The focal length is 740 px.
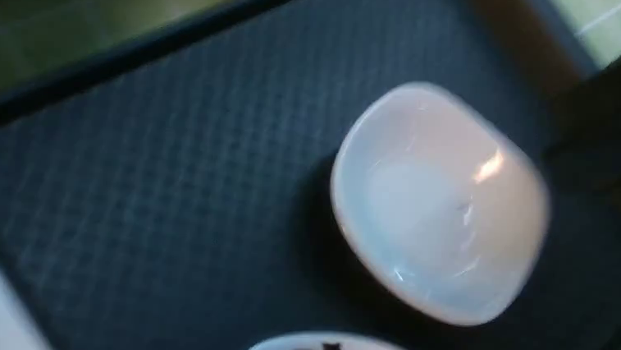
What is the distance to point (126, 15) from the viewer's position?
1.343 ft

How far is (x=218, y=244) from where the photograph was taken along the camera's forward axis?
373mm

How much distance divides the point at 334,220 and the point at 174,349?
11.9cm

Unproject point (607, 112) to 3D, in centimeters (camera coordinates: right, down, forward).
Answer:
(13.7, -2.8, 36.2)

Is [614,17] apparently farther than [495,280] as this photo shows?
Yes

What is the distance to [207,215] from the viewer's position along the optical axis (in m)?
0.377

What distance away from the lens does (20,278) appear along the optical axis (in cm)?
32.2

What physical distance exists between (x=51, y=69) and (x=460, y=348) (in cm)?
26.5

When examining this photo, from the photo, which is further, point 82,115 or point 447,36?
point 447,36

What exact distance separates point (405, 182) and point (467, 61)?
0.401 ft

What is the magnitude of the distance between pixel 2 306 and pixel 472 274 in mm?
293

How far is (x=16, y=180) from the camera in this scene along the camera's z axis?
1.112 feet

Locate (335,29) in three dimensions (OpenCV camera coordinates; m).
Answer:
(0.015, -0.091, 0.474)

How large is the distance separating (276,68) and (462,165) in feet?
0.411

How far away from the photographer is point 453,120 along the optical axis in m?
0.454

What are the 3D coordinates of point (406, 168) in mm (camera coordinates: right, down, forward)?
(56, -3, 444)

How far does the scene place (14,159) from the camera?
34.2 centimetres

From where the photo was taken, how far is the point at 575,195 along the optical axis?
0.507 meters

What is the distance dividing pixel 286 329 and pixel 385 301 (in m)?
0.064

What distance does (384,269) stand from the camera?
395 millimetres
